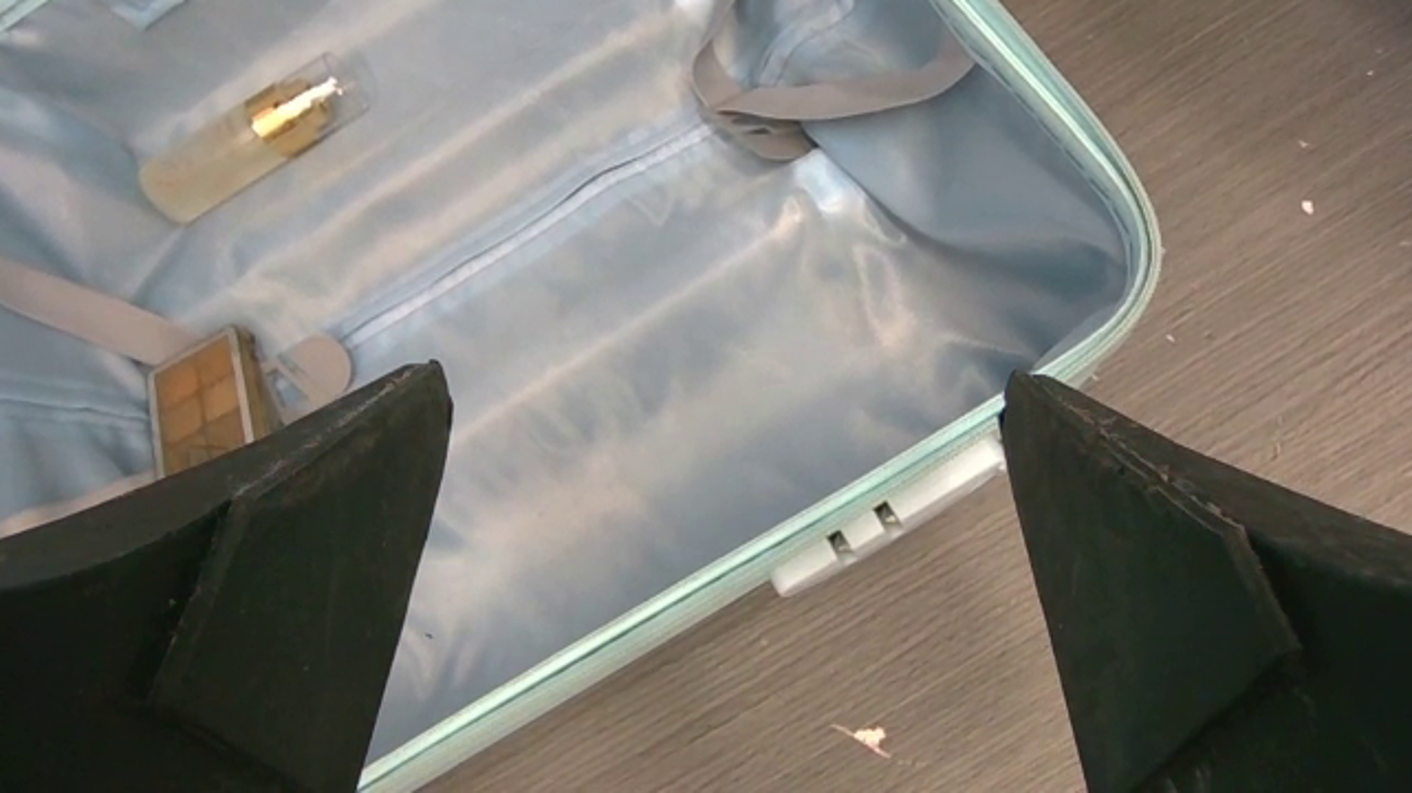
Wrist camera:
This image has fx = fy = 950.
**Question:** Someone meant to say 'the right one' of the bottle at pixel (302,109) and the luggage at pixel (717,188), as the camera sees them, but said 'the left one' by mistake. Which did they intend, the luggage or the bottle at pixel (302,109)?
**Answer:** the luggage

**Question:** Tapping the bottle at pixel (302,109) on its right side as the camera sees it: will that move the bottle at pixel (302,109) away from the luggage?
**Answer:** yes

